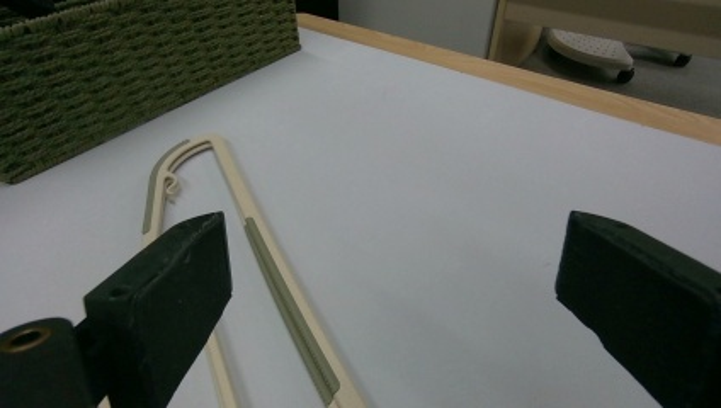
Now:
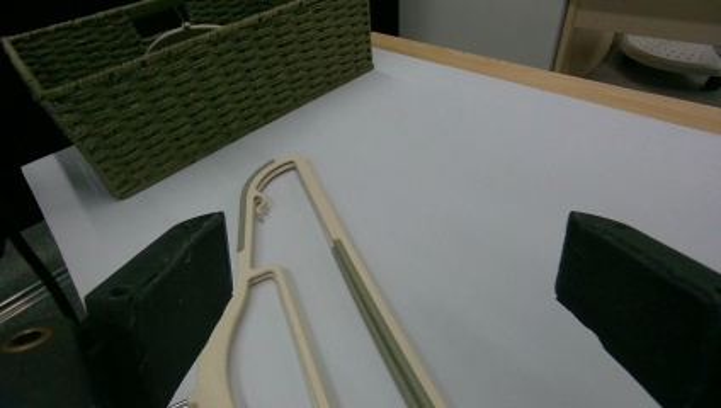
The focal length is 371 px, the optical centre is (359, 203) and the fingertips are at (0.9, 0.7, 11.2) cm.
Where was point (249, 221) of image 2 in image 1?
[157, 202]
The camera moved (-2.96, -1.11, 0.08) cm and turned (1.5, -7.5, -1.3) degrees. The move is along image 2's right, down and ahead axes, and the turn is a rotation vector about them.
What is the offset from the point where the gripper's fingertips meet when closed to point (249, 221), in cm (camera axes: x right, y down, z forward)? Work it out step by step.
In image 1: (157, 202)
Lens distortion: small
Without the rotation = (157, 202) rotated by (-1.5, 7.5, 1.3) degrees = (216, 208)
Disparity in x = 216 - 249 = -33 px
Pixels from centre = 216 - 359 = -143 px
Depth = (focal length * move right - pixels from centre * move ahead) / disparity = (371 * (-2.96) - (-143) * 0.08) / (-33) = (-1098.16 - (-11.44)) / (-33) = -1086.72 / (-33) = 32.9 cm
Right of the camera = (x - centre x) * depth / focal length = (249 - 359) * 32.9 / 371 = -9.8 cm
Down from the camera = (y - centre y) * depth / focal length = (221 - 203) * 32.9 / 371 = 1.6 cm
Offset = (right, down, depth) - fingertips = (-9.8, 1.6, 32.9) - (0.9, 0.7, 11.2) = (-10.7, 0.9, 21.7) cm
Between the fingers? no
